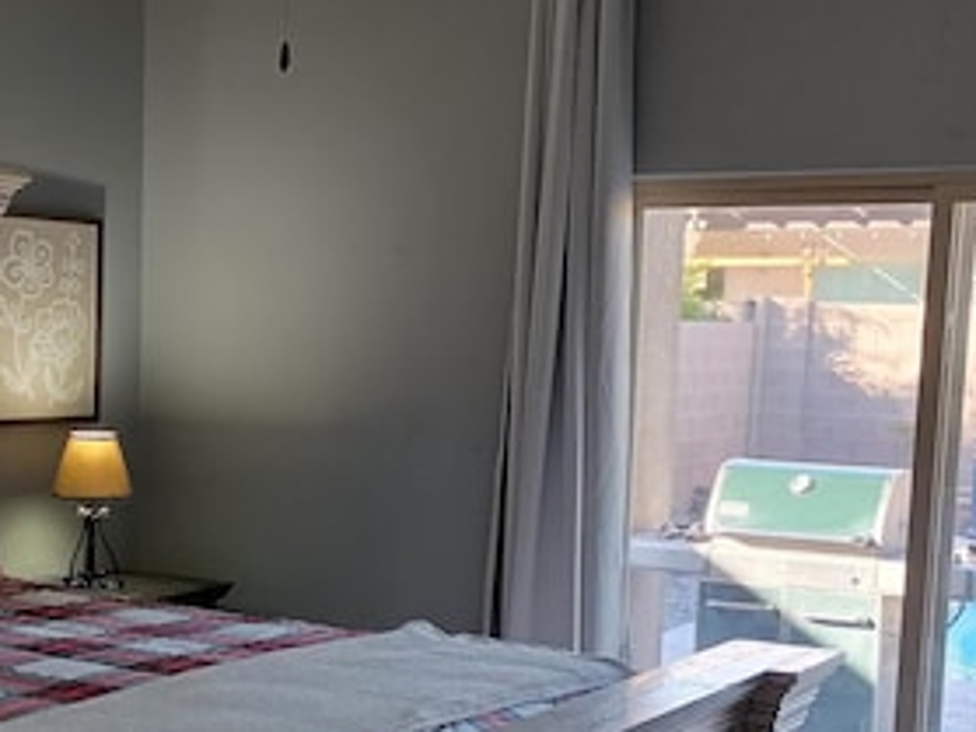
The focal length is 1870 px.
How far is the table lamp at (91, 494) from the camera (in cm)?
467.6
